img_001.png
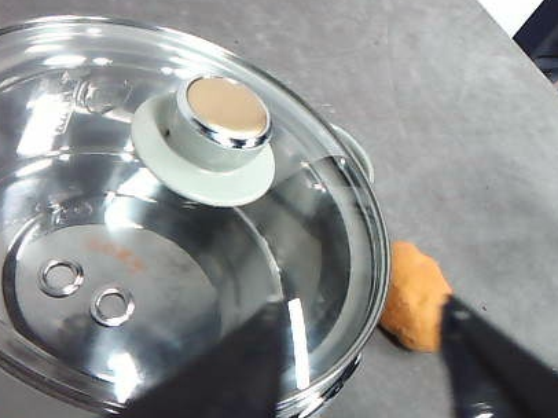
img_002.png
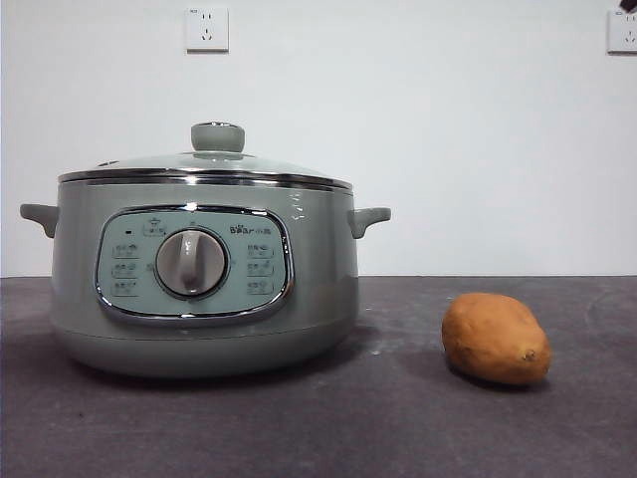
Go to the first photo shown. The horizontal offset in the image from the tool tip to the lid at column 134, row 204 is 149 mm left.
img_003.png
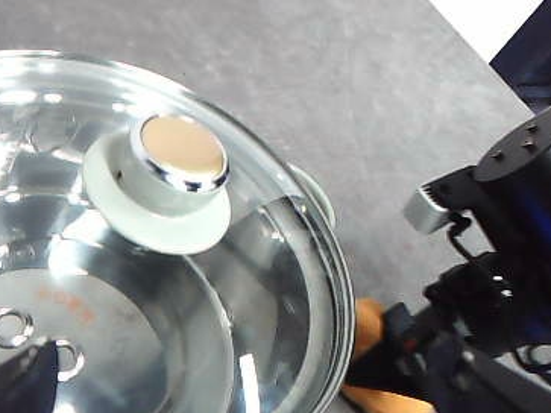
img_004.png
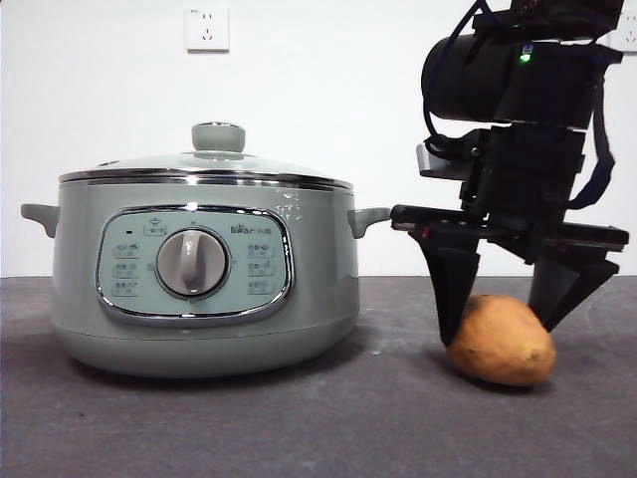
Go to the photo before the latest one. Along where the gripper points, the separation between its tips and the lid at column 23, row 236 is 257 mm.
